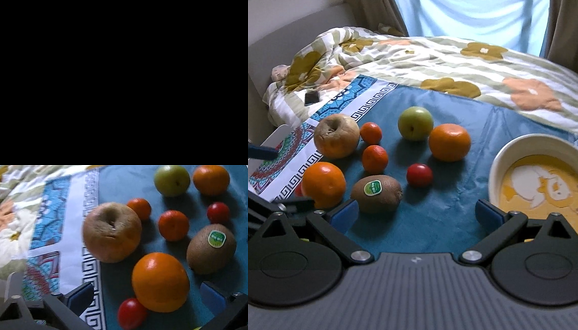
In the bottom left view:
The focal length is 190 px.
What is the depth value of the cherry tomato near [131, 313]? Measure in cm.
Maybe 17.5 centimeters.
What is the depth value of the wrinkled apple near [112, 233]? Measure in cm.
Maybe 19.0 centimeters.
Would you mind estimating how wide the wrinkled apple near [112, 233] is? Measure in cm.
Roughly 6.9 centimeters.
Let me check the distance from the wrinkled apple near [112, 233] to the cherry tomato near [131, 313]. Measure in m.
0.085 meters
